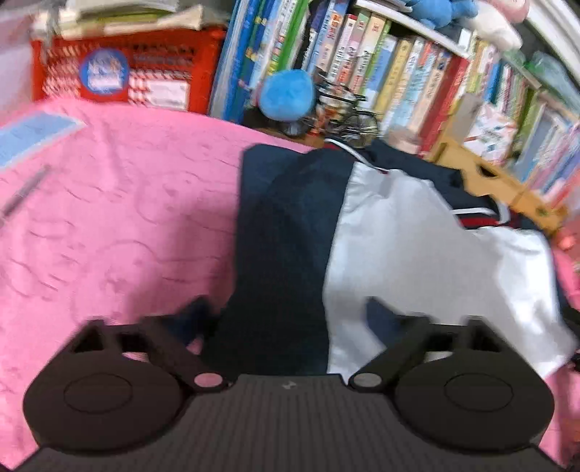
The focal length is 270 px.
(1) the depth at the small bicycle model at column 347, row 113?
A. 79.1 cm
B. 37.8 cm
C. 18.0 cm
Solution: B.
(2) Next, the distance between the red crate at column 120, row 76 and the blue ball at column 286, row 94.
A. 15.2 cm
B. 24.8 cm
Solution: B.
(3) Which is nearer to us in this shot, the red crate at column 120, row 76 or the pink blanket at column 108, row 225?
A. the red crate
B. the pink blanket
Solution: B.
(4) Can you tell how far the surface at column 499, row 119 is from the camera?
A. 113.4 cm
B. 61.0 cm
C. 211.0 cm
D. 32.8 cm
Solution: D.
